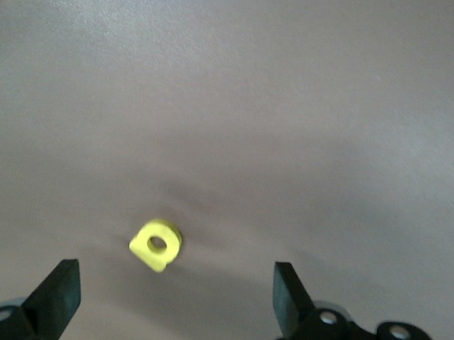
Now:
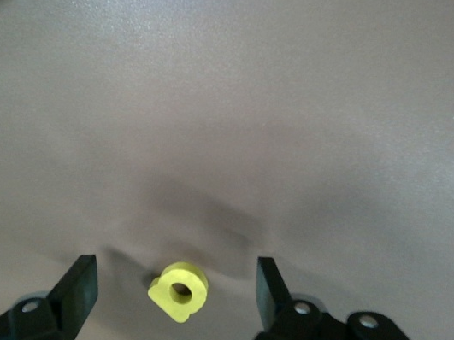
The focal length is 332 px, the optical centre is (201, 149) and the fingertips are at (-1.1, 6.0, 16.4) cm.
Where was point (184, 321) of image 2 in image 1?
[162, 271]
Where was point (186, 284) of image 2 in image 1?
[161, 237]
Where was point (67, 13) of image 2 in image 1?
[47, 11]
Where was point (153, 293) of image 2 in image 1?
[133, 246]
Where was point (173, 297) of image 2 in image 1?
[150, 249]
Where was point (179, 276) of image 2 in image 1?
[155, 230]
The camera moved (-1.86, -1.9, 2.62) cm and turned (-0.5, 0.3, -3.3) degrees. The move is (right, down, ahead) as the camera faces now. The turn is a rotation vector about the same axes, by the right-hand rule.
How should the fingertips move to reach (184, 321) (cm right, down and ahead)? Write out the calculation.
Match in image 1: (162, 271)
Lens distortion: small
With the camera's turn undone = (162, 271) rotated by (0.5, -0.3, 3.3) degrees = (154, 265)
Disparity in y = 265 - 321 = -56 px
Pixels from centre = 265 - 149 = 116 px
Depth = (focal length * move down - pixels from centre * move ahead) / disparity = (332 * (-1.9) - 116 * 2.62) / (-56) = (-630.8 - 303.92) / (-56) = -934.72 / (-56) = 16.7 cm
Right of the camera ≈ -0.9 cm
Down from the camera ≈ 8.8 cm
Offset = (right, down, depth) - fingertips = (-0.9, 8.8, 16.7) - (-1.1, 6.0, 16.4) = (0.2, 2.8, 0.3) cm
Is that point where the fingertips would close? no
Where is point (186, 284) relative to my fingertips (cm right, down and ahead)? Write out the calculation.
Match in image 1: (161, 237)
Lens distortion: small
With the camera's turn undone = (161, 237) rotated by (0.5, -0.3, 3.3) degrees = (154, 231)
Disparity in y = 231 - 284 = -53 px
Pixels from centre = 231 - 149 = 82 px
Depth = (focal length * move down - pixels from centre * move ahead) / disparity = (332 * (-1.9) - 82 * 2.62) / (-53) = (-630.8 - 214.84) / (-53) = -845.64 / (-53) = 16.0 cm
Right of the camera = (x - centre x) * depth / focal length = (186 - 201) * 16.0 / 332 = -0.7 cm
Down from the camera = (y - centre y) * depth / focal length = (284 - 149) * 16.0 / 332 = 6.5 cm
Offset = (right, down, depth) - fingertips = (-0.7, 6.5, 16.0) - (-1.1, 6.0, 16.4) = (0.4, 0.5, -0.4) cm
Is that point where the fingertips would close? yes
